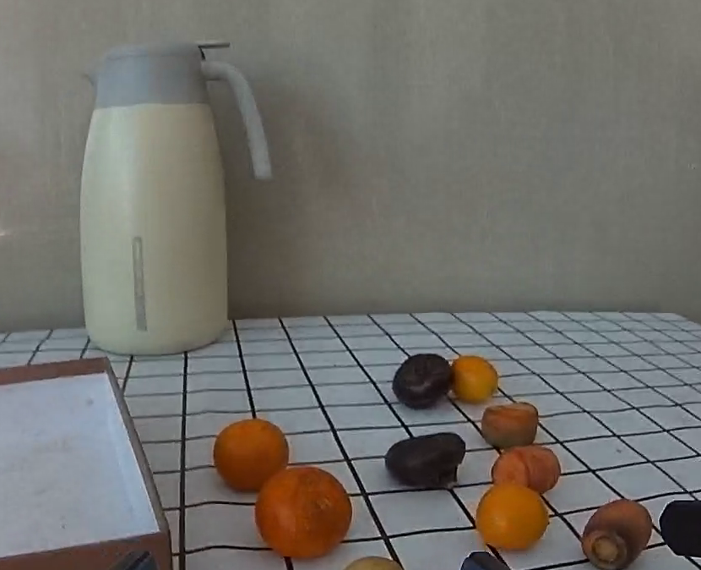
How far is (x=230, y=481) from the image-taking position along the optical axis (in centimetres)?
31.0

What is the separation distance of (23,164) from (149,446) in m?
0.40

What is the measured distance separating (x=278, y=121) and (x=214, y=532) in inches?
18.90

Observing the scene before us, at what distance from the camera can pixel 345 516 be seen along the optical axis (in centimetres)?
26.3

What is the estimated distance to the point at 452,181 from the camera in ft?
2.33

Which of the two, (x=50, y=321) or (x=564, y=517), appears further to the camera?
(x=50, y=321)

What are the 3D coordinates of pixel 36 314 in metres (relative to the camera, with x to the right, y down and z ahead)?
(-0.341, 0.021, 0.632)

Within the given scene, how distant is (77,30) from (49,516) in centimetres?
52.2

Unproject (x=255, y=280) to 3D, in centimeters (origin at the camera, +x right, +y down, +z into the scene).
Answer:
(-10.2, -0.6, 68.2)

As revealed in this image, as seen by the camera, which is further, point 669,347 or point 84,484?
point 669,347

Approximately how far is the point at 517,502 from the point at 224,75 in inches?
16.85

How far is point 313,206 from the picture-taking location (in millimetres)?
682

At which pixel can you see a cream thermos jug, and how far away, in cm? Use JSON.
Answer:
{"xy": [156, 232], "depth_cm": 51.0}

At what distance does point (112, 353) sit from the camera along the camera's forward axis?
1.753ft

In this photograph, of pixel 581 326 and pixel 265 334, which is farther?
pixel 581 326

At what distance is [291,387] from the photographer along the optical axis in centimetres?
47.0

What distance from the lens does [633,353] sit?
586 mm

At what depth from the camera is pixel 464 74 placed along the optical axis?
2.268ft
